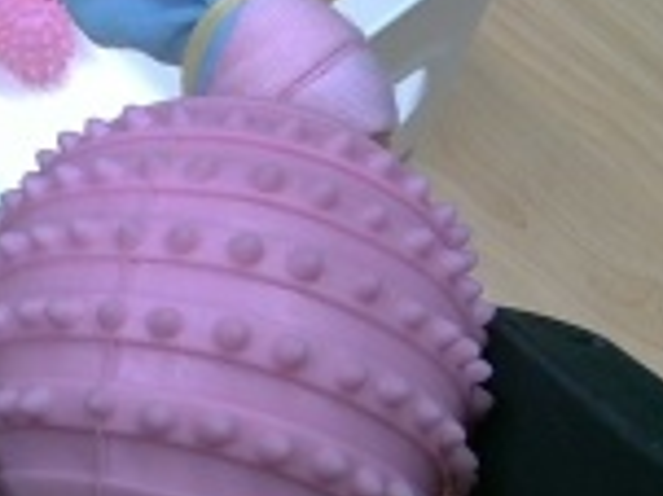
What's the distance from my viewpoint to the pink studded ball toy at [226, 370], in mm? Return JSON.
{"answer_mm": 77}

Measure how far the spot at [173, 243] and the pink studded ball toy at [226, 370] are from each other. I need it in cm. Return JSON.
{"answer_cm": 1.2}

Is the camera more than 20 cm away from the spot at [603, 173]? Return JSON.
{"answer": true}

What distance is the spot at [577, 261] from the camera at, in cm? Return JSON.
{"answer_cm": 37.3}

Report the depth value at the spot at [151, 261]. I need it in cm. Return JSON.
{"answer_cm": 8.0}

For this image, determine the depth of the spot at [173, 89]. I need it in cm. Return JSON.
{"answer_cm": 37.5}

